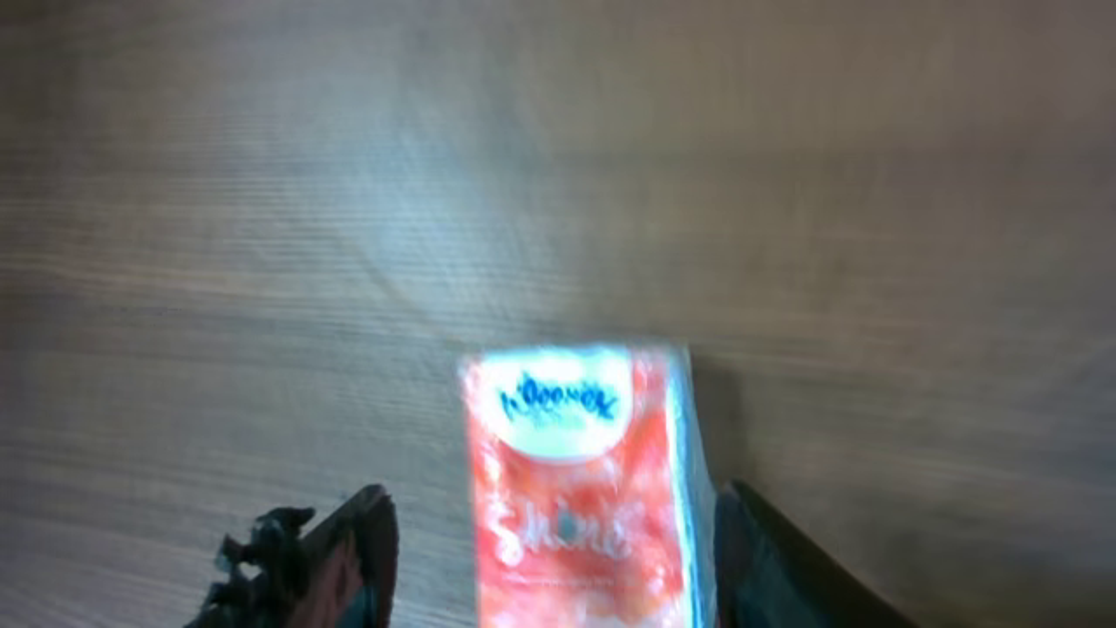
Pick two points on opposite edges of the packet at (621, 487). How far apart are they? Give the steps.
Actual size ≈ 5.5 cm
Endpoints: (473, 492), (710, 484)
Size in the image = √((710 − 473)² + (492 − 484)²) = 237 px
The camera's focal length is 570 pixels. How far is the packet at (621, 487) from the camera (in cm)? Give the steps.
Distance = focal length × actual size ÷ size in the image = 570 × 5.5 ÷ 237 = 13.2 cm
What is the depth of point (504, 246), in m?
0.167
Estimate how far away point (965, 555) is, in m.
0.126
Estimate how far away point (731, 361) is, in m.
0.145
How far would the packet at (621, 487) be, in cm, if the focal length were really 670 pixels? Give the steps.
Distance = focal length × actual size ÷ size in the image = 670 × 5.5 ÷ 237 = 15.5 cm
